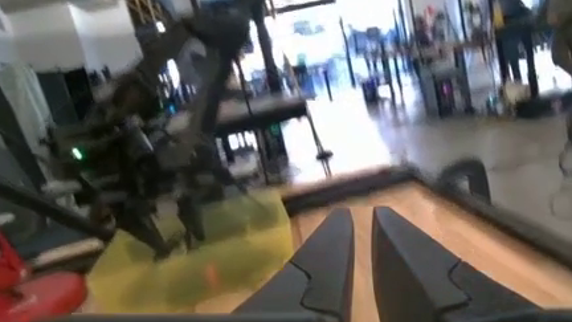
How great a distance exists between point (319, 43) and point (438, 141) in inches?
77.87

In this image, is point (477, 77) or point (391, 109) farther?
point (391, 109)

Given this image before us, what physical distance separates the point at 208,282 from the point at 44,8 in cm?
572.9

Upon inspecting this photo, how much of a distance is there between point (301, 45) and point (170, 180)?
4728 mm

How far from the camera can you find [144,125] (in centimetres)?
64.6

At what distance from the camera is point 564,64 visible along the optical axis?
336.4 cm

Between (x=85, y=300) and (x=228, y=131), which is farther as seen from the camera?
(x=228, y=131)

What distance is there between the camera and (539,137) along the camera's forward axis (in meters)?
3.426

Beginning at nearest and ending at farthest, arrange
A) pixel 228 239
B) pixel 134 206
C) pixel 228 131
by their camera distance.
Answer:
pixel 134 206, pixel 228 239, pixel 228 131

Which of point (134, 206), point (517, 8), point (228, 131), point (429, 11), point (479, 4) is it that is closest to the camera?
point (134, 206)

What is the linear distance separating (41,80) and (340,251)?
601.9 centimetres

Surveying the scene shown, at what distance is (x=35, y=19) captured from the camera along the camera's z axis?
521.4 centimetres

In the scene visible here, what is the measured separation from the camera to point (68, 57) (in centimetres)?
527.3

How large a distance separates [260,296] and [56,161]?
0.595 m

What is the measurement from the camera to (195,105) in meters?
0.699

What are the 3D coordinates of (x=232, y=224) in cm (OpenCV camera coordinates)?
(-8.7, 10.4, 72.3)

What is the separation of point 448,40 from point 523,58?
3.585 ft

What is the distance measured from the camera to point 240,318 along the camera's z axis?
0.120ft

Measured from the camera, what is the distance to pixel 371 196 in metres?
0.755

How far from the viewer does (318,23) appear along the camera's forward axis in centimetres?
510.3

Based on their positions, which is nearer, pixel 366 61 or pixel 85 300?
pixel 85 300

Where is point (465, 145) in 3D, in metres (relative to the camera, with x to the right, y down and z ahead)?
(1.586, -0.140, 3.676)

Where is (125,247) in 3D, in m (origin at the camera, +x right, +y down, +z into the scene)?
(-0.242, 0.130, 0.678)
